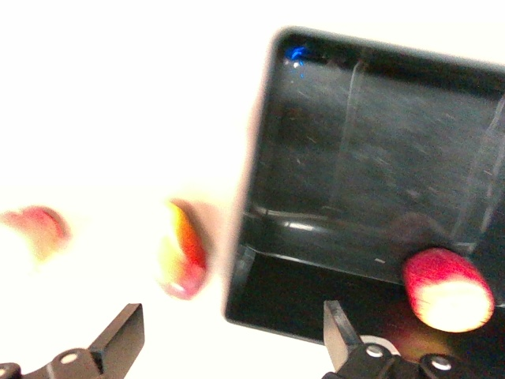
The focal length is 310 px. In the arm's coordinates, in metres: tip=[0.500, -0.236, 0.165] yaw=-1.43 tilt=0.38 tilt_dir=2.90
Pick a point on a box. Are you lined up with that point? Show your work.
Box: at (260, 189)
Spot straight below the gripper: (269, 179)
Gap right in the image ≈ -0.009 m
Gap up in the image ≈ -0.012 m
Image right, in the arm's axes = (cos(yaw), sin(yaw)) = (cos(-1.43), sin(-1.43)) = (0.140, -0.990)
Image up, in the arm's axes = (-sin(yaw), cos(yaw)) = (0.990, 0.140)
Move = gap right × image right + gap up × image up = -0.009 × (0.140, -0.990) + (-0.012) × (0.990, 0.140) = (-0.013, 0.007) m
Goal = tip + move = (0.500, -0.236) + (-0.013, 0.007) = (0.487, -0.229) m
Distance to move = √((-0.013)² + 0.007²) = 0.015 m
Lined up (within 0.02 m)? 0.015 < 0.02, so yes
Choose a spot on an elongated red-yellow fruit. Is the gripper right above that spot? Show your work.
Elongated red-yellow fruit: at (181, 249)
Spot straight below the gripper: (269, 179)
Gap right in the image ≈ -0.090 m
Gap up in the image ≈ -0.067 m
Image right, in the arm's axes = (cos(yaw), sin(yaw)) = (cos(-1.43), sin(-1.43)) = (0.140, -0.990)
Image up, in the arm's axes = (-sin(yaw), cos(yaw)) = (0.990, 0.140)
Move = gap right × image right + gap up × image up = -0.090 × (0.140, -0.990) + (-0.067) × (0.990, 0.140) = (-0.079, 0.080) m
Goal = tip + move = (0.500, -0.236) + (-0.079, 0.080) = (0.421, -0.156) m
Distance to move = √((-0.079)² + 0.080²) = 0.112 m
Lined up (within 0.02 m)? 0.112 ≥ 0.02, so no
